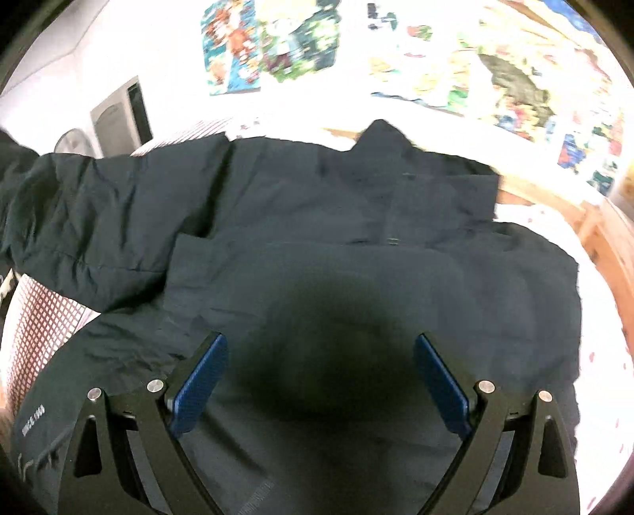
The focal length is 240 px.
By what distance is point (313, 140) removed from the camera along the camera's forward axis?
1.251 feet

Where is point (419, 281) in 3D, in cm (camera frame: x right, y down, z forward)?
(9.4, 1.4, 21.5)

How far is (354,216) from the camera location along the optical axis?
11.30 inches

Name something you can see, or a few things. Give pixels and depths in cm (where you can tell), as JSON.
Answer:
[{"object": "red checked sheet", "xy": [44, 329]}, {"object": "large black padded jacket", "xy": [357, 246], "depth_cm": 24.7}, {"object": "pink dotted cover", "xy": [606, 301]}]

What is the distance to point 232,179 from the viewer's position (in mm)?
292

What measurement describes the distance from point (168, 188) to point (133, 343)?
168mm

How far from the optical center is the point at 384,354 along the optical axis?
6.92 inches

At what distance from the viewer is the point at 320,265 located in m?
0.233

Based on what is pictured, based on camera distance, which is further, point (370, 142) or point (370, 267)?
point (370, 142)

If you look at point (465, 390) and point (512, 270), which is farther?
point (512, 270)

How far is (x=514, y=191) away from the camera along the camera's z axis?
0.445 m

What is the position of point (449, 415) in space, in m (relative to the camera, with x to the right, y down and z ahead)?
(0.048, 0.055, 0.068)

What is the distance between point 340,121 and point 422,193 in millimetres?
420

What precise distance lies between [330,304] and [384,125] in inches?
10.69

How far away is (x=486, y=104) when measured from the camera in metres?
0.385

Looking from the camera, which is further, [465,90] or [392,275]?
[465,90]

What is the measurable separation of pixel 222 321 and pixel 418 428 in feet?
0.602

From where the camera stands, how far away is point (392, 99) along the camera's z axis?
1.612 ft
